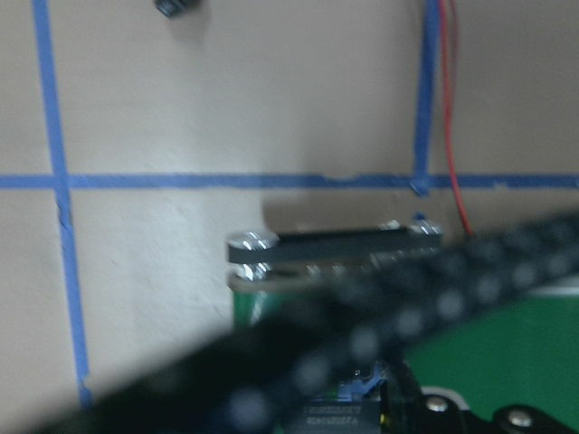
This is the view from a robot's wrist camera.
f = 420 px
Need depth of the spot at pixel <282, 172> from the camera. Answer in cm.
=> About 27.8 cm
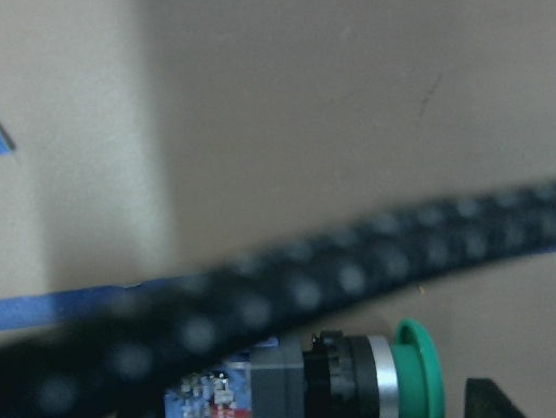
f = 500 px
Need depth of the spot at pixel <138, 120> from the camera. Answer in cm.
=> About 14.8 cm
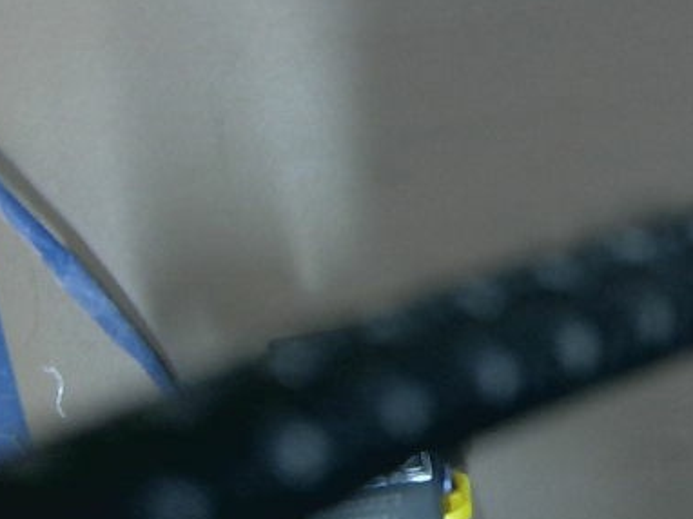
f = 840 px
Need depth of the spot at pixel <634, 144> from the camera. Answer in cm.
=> About 17.1 cm
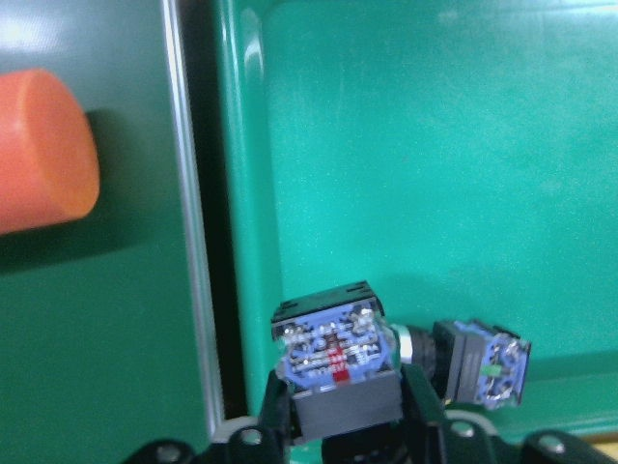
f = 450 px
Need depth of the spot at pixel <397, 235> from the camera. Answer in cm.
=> About 23.9 cm
